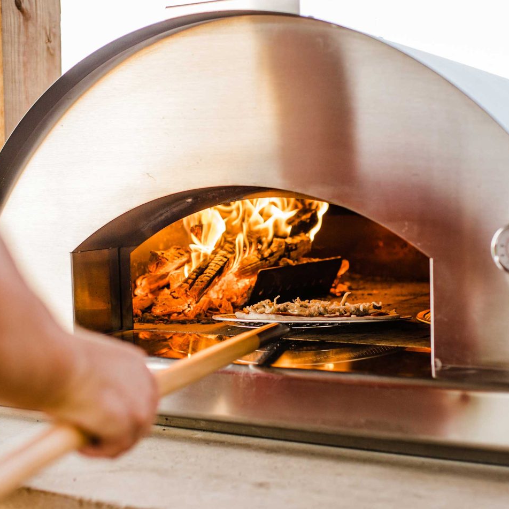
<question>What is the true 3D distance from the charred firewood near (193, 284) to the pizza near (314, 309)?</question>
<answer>Around 0.3 metres.</answer>
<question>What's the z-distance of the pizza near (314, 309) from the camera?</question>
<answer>1.6 metres, roughly.</answer>
